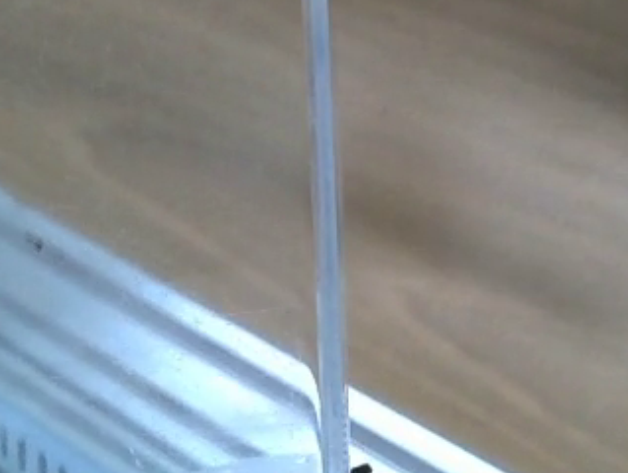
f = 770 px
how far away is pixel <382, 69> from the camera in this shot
17.4 cm.
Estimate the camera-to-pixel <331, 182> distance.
19.1 cm.
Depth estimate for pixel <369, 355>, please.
20.3 cm.
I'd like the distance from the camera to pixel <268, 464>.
24.6 cm.
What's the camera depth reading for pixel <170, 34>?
20.3 cm.
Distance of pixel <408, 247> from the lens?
18.6 cm.
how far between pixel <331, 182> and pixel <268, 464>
10.4 cm.
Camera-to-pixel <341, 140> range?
18.6 cm.
